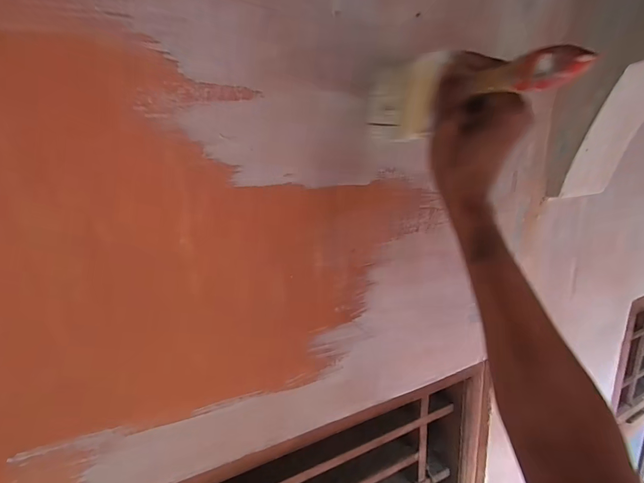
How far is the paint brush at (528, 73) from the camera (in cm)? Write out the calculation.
Edge pixels: (369, 136), (595, 52)
True size across the view: about 19.7 cm
Size in pixels = sqrt((595 - 369)^2 + (136 - 52)^2) = 241 px
Focal length: about 360 px
Distance from the camera = focal length * true size / size in pixels = 360 * 19.7 / 241 = 29.4 cm
